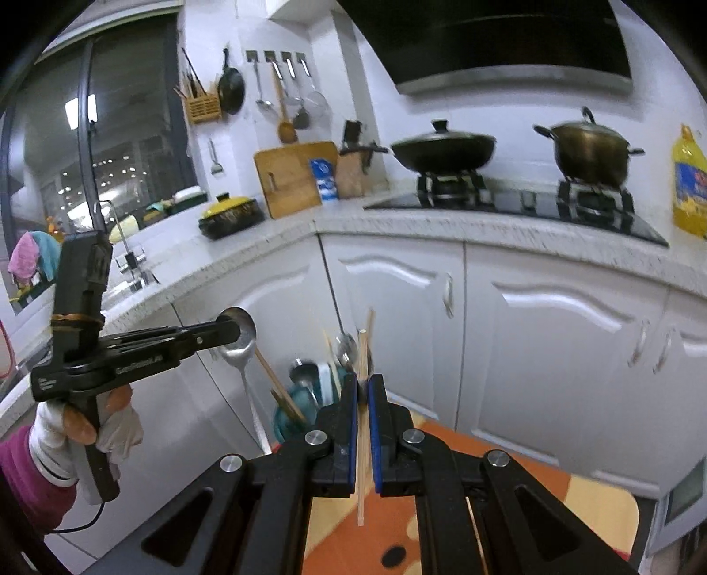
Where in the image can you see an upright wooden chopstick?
(361,425)

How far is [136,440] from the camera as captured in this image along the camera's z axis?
0.168m

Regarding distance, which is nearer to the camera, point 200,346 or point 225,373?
point 200,346

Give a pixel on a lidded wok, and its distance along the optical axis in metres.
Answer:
(442, 151), 0.592 metres

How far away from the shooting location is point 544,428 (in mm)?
553

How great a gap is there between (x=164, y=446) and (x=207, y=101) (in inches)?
50.60

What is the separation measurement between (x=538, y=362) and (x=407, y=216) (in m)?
0.436

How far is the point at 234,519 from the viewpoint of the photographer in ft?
0.169

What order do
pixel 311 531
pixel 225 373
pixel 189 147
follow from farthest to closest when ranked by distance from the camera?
pixel 189 147 → pixel 225 373 → pixel 311 531

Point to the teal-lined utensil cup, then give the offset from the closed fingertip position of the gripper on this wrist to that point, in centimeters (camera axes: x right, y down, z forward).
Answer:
(287, 412), offset (-9.1, 9.3, 21.0)

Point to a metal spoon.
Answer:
(241, 354)

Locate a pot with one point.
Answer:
(590, 148)

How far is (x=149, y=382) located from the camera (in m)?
0.512

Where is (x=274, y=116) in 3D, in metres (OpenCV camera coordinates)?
(-0.325, -0.790, 0.846)

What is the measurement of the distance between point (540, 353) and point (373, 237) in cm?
48.4

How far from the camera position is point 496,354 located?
1.903ft

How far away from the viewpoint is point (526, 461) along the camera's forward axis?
294 millimetres

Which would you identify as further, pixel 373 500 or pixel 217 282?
pixel 217 282

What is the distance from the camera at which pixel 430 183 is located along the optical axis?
810 millimetres

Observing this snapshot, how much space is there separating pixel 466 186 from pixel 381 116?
0.627 metres

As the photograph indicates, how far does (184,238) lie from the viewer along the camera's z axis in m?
0.961

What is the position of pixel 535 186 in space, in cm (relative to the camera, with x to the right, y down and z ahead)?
(64.6, -45.7, 74.5)
